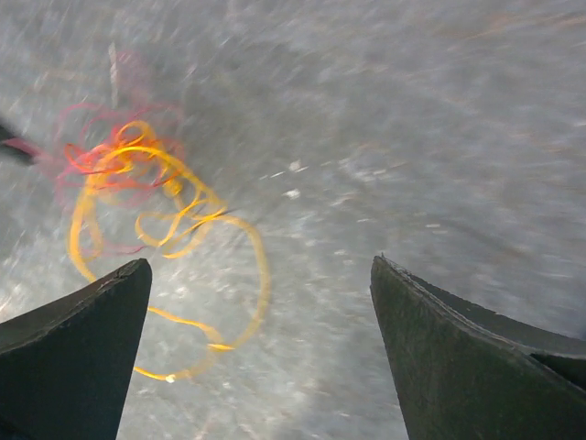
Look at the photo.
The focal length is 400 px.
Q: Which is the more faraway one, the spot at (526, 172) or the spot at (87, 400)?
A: spot at (526, 172)
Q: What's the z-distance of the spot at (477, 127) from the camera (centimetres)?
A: 32.8
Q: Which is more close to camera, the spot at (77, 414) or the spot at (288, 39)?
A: spot at (77, 414)
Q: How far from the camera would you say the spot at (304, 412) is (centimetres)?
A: 33.4
